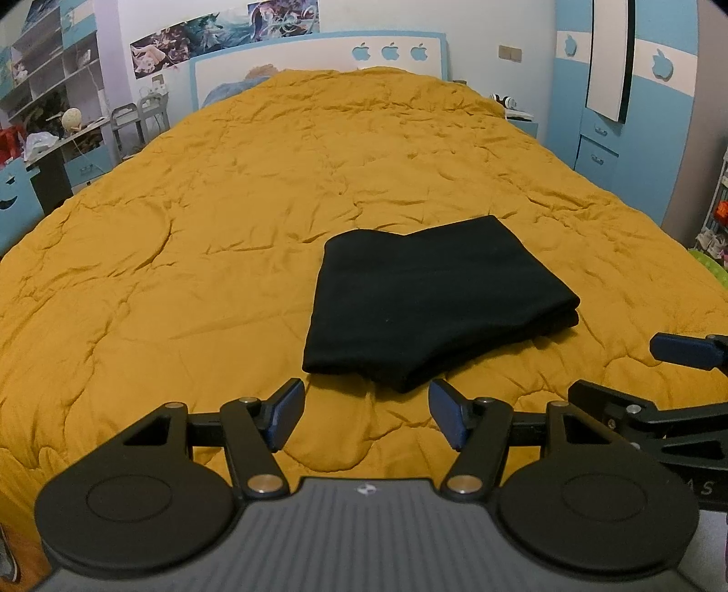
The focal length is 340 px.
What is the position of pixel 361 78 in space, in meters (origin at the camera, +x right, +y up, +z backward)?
(-0.021, 1.073, -1.372)

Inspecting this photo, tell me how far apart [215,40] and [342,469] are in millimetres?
2262

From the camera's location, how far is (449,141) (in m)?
0.87

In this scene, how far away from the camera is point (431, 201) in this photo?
0.56m

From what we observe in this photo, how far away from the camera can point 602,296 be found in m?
0.32

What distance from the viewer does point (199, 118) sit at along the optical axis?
3.696 ft

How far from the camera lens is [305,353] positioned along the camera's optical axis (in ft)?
0.86

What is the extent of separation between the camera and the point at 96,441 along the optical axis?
0.628 feet

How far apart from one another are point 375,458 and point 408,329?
10.5 centimetres

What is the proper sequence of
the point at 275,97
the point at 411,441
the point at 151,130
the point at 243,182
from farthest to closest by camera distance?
the point at 151,130, the point at 275,97, the point at 243,182, the point at 411,441

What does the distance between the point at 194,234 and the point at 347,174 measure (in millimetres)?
335

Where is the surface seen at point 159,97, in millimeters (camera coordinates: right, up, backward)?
(-1224, 1226, -1476)

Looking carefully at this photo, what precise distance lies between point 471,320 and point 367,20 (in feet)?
6.74

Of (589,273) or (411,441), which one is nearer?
(411,441)

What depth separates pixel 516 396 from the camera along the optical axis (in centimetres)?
23.3

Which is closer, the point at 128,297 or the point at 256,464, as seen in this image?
the point at 256,464

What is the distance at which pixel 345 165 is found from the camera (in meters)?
0.72

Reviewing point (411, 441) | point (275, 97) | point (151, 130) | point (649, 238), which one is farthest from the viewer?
point (151, 130)

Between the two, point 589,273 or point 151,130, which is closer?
point 589,273

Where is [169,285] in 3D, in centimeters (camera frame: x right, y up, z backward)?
(-25.5, 2.3, -39.1)

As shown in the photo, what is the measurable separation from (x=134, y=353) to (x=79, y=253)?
427 millimetres

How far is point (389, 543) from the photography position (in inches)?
1.90

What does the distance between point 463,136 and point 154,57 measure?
1992mm
